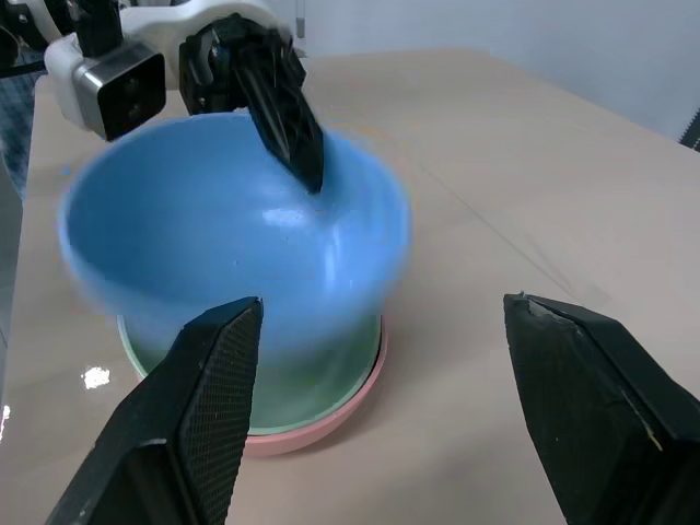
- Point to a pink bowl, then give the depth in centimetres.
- (317, 432), 20.0 centimeters
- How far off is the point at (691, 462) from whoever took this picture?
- 5.5 centimeters.
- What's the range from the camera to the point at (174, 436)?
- 5.8 centimeters.
